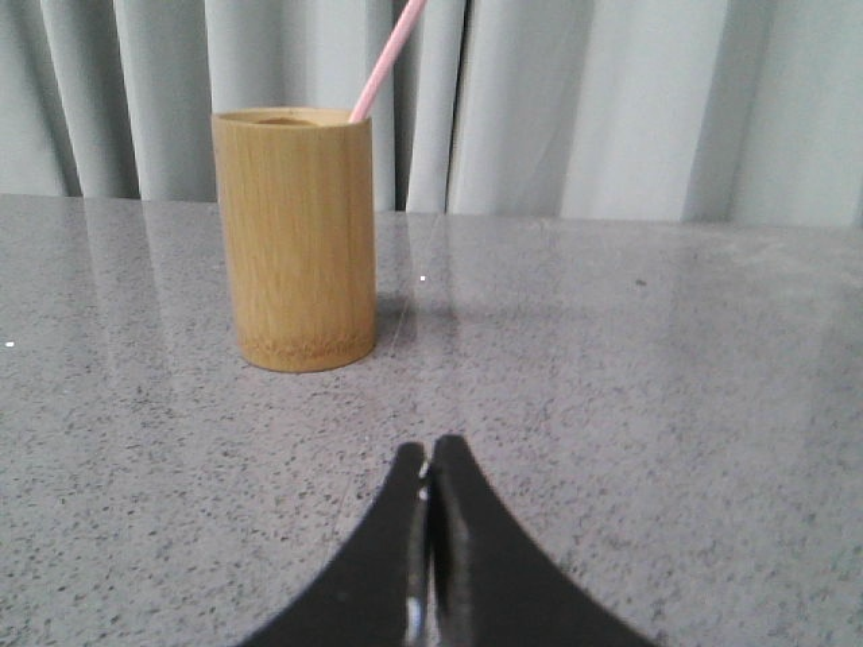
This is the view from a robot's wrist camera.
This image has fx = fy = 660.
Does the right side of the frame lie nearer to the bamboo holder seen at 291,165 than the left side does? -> No.
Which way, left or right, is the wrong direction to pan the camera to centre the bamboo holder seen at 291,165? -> Right.
